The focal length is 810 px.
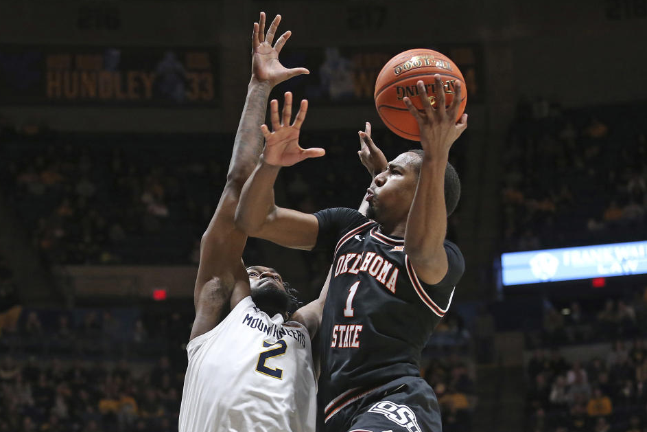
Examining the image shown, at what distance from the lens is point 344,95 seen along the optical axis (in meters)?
18.8

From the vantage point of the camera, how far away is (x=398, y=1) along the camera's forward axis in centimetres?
2025

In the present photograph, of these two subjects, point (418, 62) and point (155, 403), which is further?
point (155, 403)

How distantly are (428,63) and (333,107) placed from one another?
16.0 m

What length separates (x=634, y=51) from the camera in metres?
20.1

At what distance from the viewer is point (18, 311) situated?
1456cm

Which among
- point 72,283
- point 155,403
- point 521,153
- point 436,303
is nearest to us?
point 436,303

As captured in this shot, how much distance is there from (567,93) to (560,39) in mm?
1348

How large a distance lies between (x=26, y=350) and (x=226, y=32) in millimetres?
9252

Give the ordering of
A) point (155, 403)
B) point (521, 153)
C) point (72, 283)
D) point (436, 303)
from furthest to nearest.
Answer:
point (521, 153), point (72, 283), point (155, 403), point (436, 303)

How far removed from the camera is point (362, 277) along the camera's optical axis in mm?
3663

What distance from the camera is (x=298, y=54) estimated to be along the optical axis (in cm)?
1876

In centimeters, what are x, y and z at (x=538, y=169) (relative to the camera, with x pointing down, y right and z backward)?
(-104, 488, -1840)

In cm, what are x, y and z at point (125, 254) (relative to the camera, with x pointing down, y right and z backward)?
(77, -397, -1627)

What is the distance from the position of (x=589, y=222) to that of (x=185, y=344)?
330 inches

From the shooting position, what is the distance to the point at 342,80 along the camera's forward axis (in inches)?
740

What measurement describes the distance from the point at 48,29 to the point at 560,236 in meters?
12.7

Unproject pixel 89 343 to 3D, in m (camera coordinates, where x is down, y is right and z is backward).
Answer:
(2.22, -4.06, -14.06)

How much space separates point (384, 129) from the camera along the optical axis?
64.5 ft

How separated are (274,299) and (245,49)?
16.2m

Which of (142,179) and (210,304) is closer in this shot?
(210,304)

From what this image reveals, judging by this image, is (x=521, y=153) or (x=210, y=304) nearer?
(x=210, y=304)

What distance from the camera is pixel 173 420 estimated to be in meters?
12.9
